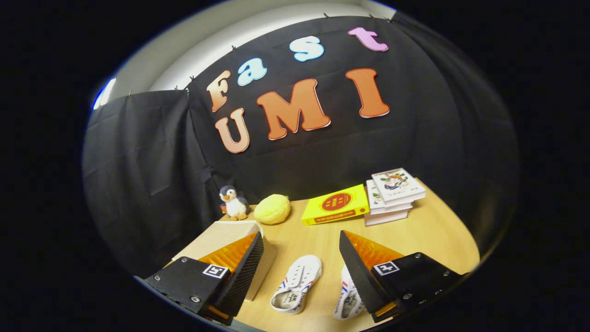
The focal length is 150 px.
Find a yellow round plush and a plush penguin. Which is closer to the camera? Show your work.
Yellow round plush: at (273, 208), depth ≈ 60.2 cm
Plush penguin: at (236, 204), depth ≈ 73.8 cm
Comparison: 60.2 < 73.8
Closer: yellow round plush
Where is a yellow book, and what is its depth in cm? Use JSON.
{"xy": [343, 204], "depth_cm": 53.0}
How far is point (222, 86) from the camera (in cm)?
84.2
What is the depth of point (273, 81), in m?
0.718
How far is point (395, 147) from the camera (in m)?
0.648
